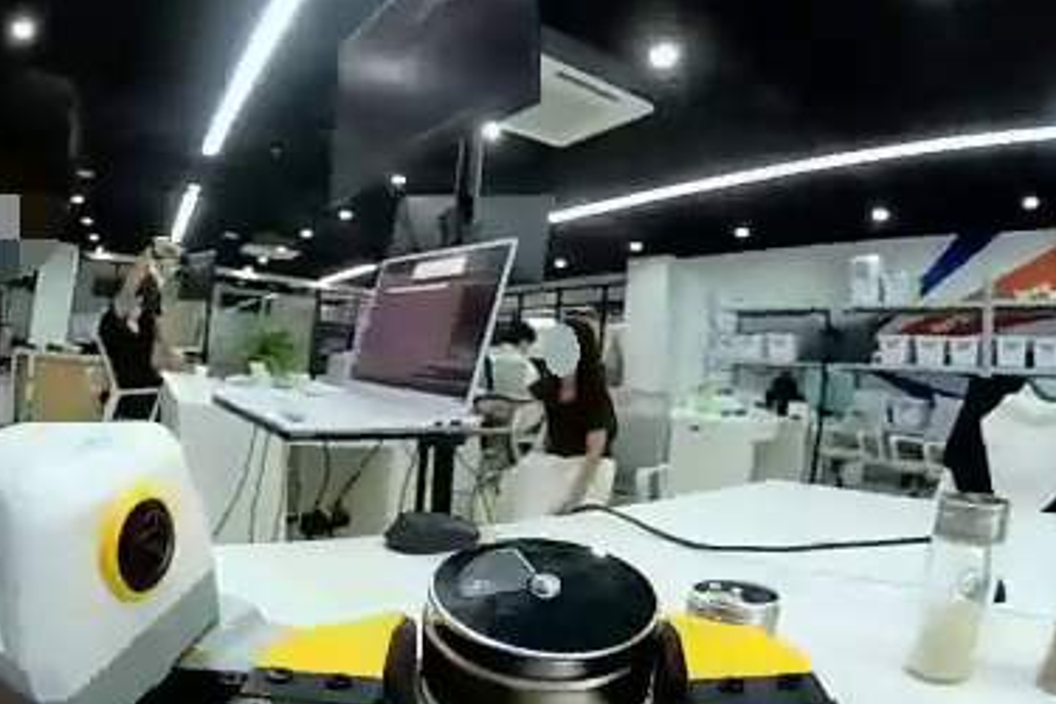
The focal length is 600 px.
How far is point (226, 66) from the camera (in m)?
3.226
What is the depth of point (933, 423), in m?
4.007
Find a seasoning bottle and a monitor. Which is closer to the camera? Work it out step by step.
Seasoning bottle: pixel (970, 522), depth ~ 28.1 cm
Monitor: pixel (432, 313), depth ~ 85.2 cm
Compare the depths: 28.1 < 85.2
Closer: seasoning bottle
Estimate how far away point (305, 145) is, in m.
4.434
